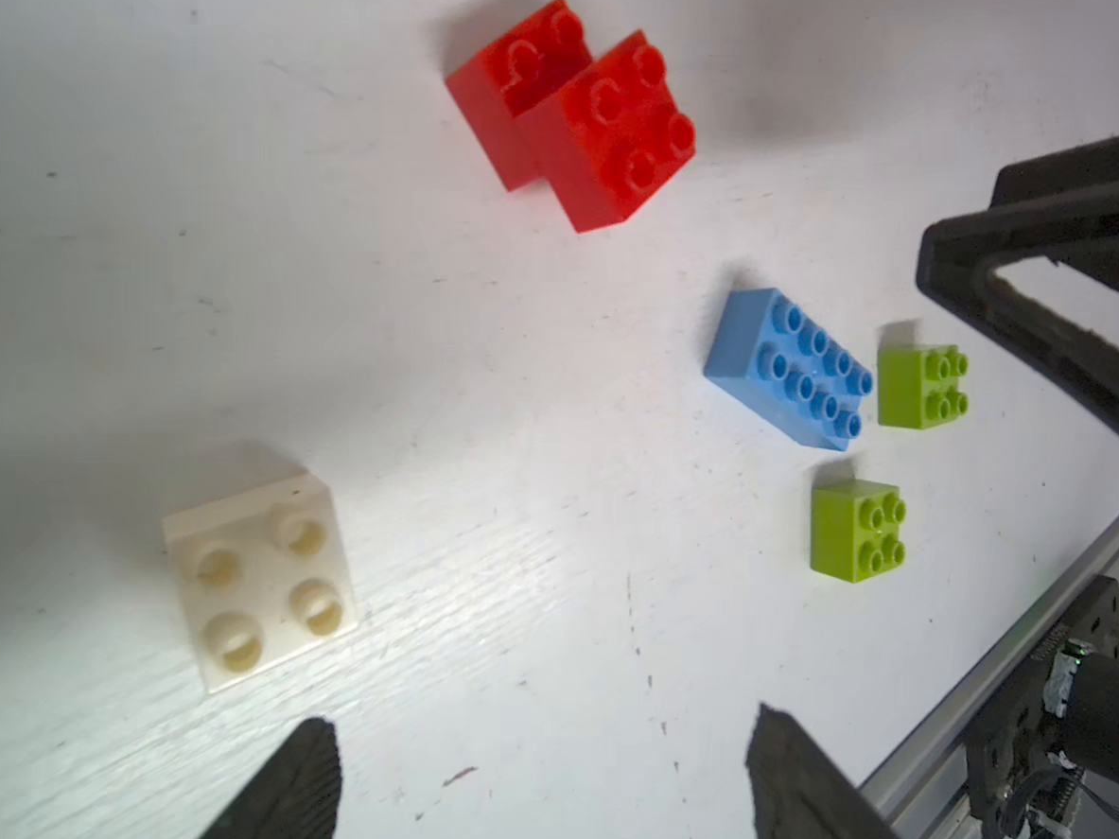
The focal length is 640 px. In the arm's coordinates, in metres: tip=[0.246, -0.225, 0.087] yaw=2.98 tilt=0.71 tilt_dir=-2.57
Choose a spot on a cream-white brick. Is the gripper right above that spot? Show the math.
Cream-white brick: pixel (259, 584)
Where the gripper would land: (386, 596)
Offset right in the image: about -0.033 m
Offset up in the image: about 0.014 m
Image right, in the arm's axes = (cos(yaw), sin(yaw)) = (cos(2.98), sin(2.98)) = (-0.987, 0.161)
Image up, in the arm's axes = (-sin(yaw), cos(yaw)) = (-0.161, -0.987)
Move = offset right * image right + offset up * image up = -0.033 * (-0.987, 0.161) + 0.014 * (-0.161, -0.987) = (0.030, -0.019) m
Target = tip + move = (0.246, -0.225) + (0.030, -0.019) = (0.276, -0.244) m
Distance to move = sqrt(0.030^2 + (-0.019)^2) = 0.036 m
Lined up (within 0.02 m)? 0.036 >= 0.02, so no
